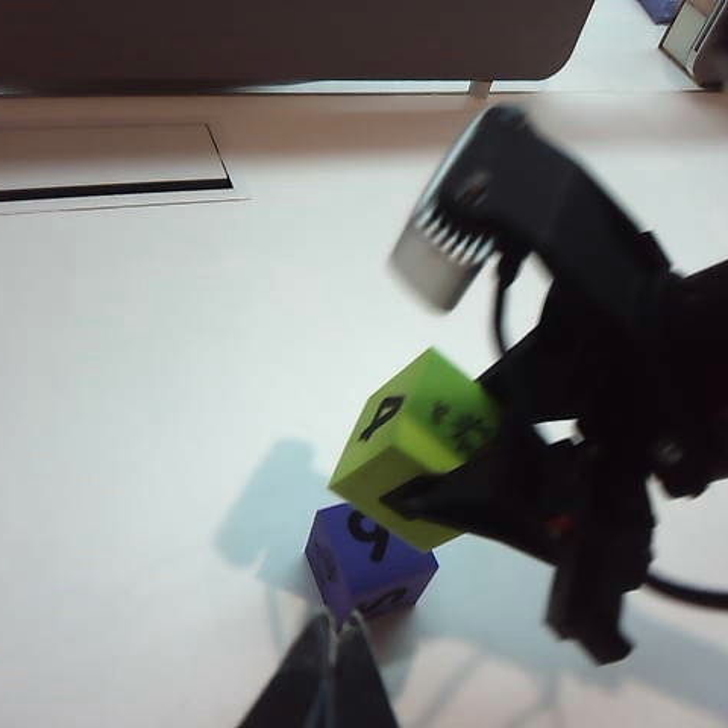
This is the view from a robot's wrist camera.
In this image, the green block at (x=429, y=417) sits on the gripper's right.
Looking down the gripper's axis, the fingertips are behind the purple block at (x=366, y=569) by 19.1 cm.
Projected onto the approach axis, the distance from the fingertips to the green block at (x=429, y=417) comes to 15.7 cm.
